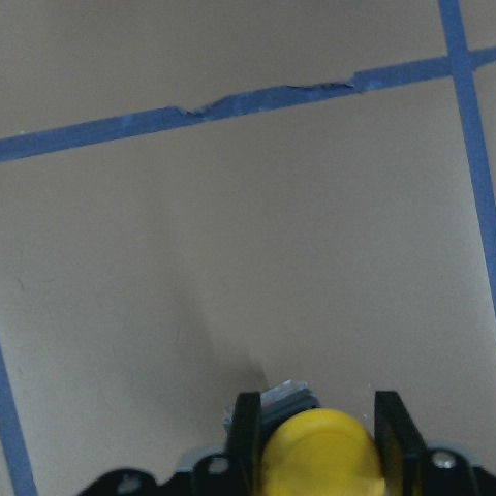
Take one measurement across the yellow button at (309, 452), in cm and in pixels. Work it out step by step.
Real size ≈ 3.4 cm
Opposite edges: (264, 452), (376, 452)
Size in pixels = 376 - 264 = 112 px
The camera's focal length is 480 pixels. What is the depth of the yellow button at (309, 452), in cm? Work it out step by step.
Distance from the camera = focal length · real size / size in pixels = 480 · 3.4 / 112 = 14.6 cm
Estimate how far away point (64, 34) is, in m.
0.206
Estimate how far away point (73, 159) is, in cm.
21.0
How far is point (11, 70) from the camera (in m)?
0.205
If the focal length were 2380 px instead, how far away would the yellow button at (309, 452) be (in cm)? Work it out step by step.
Distance from the camera = focal length · real size / size in pixels = 2380 · 3.4 / 112 = 72.2 cm
